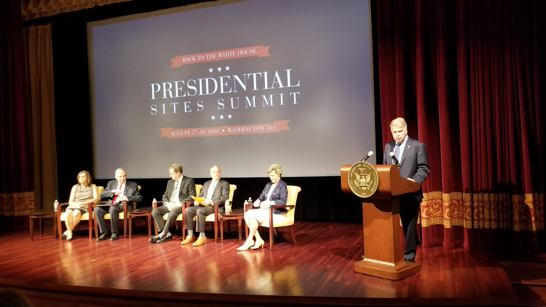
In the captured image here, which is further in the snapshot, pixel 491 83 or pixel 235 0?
pixel 235 0

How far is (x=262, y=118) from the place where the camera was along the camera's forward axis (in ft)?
21.4

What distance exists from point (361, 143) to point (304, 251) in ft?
6.40

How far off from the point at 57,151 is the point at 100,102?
1289 millimetres

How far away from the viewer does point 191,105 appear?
22.5 feet

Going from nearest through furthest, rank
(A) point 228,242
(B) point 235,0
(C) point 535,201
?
(C) point 535,201 → (A) point 228,242 → (B) point 235,0

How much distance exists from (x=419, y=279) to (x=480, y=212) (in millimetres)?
1705

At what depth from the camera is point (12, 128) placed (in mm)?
7357

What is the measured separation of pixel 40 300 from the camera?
365cm

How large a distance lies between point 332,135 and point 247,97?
1413 mm

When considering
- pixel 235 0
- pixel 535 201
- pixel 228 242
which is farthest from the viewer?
pixel 235 0

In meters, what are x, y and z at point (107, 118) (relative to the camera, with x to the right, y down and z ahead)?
(-2.83, -0.60, 7.47)

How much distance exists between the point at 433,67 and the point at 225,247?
320 centimetres

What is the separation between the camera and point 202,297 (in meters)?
3.26

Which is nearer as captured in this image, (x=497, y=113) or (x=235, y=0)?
(x=497, y=113)

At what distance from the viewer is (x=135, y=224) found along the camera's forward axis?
689 centimetres

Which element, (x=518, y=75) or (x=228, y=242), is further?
(x=228, y=242)

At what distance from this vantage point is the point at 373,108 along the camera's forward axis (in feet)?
19.5

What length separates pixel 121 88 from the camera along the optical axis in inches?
289

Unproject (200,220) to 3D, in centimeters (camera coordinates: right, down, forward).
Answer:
(-90, 82, 537)

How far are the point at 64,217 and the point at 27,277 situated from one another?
2198 millimetres

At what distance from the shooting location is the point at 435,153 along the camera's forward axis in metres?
5.03

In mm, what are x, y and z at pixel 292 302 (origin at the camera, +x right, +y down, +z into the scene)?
(142, 1066, 3123)
